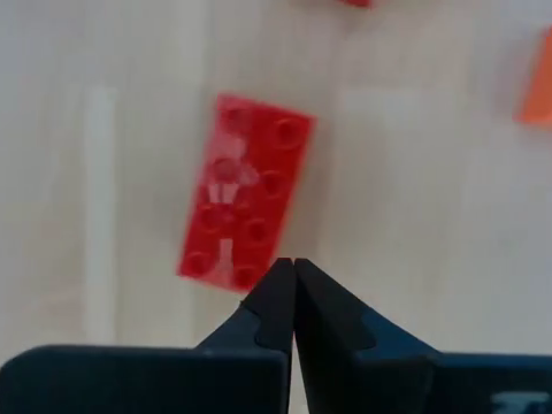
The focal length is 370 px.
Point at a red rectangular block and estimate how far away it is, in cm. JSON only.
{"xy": [246, 189], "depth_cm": 11.6}
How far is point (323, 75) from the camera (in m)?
0.129
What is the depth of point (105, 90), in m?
0.136
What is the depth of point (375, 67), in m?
0.128
